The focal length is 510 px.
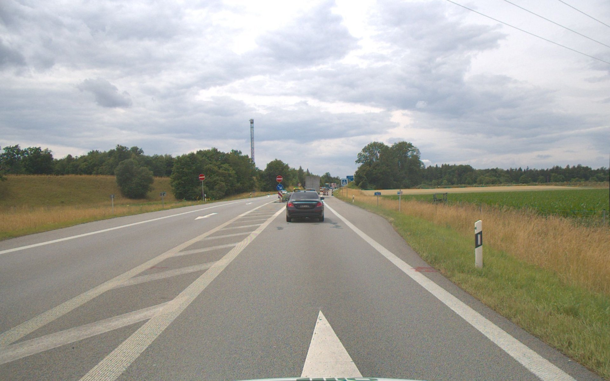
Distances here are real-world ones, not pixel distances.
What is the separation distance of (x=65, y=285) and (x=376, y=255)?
668 centimetres

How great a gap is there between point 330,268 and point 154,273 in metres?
3.26

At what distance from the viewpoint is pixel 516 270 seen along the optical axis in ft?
32.1

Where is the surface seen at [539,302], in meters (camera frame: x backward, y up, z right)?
(-6.39, -1.36, 2.86)

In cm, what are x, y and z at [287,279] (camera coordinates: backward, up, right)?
(-870, -150, -38)

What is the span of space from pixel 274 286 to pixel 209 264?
283 cm

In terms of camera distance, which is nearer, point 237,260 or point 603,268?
point 603,268

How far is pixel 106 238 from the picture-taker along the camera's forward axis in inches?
628

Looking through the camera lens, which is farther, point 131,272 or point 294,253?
point 294,253

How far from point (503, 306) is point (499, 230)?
45.8 ft

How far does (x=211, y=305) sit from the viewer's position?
261 inches

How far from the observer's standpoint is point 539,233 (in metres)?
17.0

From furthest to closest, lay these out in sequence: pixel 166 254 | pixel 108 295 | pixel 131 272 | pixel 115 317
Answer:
pixel 166 254
pixel 131 272
pixel 108 295
pixel 115 317

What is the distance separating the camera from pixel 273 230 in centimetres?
1921

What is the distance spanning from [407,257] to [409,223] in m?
9.76

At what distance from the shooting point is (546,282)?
8470 millimetres

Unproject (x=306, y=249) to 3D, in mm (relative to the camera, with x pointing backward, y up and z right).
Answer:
(-13172, -1507, -95)

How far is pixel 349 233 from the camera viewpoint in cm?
1822

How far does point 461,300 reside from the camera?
7.10 metres

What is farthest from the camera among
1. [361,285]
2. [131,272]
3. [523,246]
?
[523,246]

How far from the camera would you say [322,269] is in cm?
984

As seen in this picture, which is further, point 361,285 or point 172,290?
point 361,285

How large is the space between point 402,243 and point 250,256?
5.10 m
